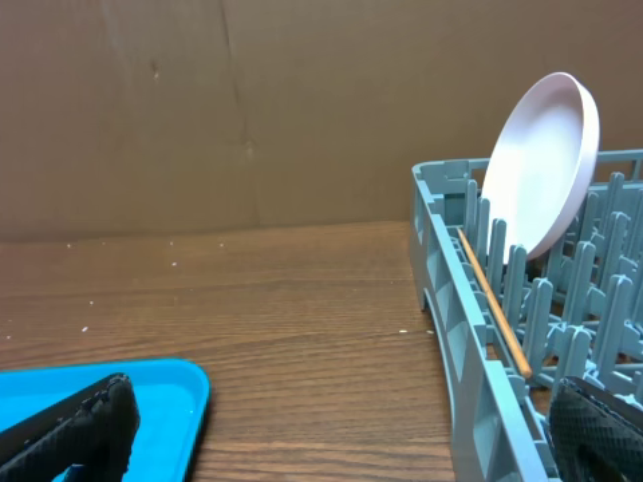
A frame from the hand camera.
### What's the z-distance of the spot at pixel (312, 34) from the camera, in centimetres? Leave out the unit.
53.0

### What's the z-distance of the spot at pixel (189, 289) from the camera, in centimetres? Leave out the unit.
51.3

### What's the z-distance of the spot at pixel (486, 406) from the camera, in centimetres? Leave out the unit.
21.4

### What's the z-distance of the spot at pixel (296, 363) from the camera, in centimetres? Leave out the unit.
38.1

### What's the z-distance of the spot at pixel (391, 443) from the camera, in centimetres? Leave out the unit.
29.6

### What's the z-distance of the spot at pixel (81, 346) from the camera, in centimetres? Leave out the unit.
43.5

